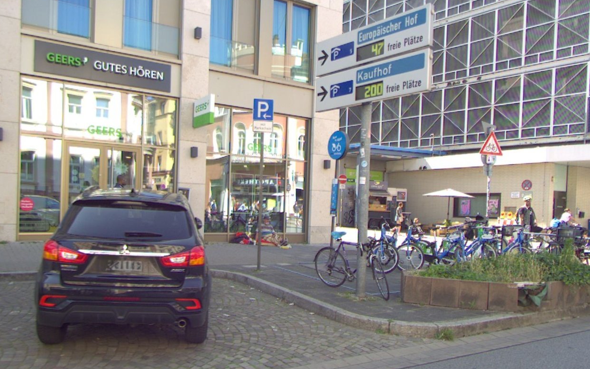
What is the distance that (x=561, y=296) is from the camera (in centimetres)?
778

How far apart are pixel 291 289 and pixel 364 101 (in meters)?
3.06

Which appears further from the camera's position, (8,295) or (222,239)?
(222,239)

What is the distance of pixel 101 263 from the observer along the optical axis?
4.29 meters

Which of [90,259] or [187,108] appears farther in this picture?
[187,108]

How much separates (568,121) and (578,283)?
922 inches

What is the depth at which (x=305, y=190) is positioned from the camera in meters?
16.2

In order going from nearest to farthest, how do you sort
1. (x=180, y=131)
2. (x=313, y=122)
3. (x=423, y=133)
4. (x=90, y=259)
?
(x=90, y=259), (x=180, y=131), (x=313, y=122), (x=423, y=133)

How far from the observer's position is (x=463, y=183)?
29520 mm

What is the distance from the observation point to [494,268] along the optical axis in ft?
25.7

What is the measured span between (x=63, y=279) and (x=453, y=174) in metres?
28.6

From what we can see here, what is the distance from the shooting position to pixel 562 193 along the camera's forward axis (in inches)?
1084

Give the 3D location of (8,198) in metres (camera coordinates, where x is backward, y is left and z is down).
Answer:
(-10.58, 6.89, 0.31)

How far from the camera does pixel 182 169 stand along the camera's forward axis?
13.2 meters

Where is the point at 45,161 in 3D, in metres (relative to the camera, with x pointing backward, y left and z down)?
(-32.25, 18.01, -1.67)

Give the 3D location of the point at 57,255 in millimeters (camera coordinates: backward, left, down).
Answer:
(-4234, 2275, 649)

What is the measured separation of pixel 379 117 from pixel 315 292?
101ft

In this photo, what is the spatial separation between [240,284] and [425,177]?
25399 millimetres

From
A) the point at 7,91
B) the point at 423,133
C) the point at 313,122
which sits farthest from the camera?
the point at 423,133

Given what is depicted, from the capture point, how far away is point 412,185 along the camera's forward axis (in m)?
32.7

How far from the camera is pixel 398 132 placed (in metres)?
36.1

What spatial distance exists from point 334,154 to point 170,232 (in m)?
6.34

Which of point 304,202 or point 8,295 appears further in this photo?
point 304,202
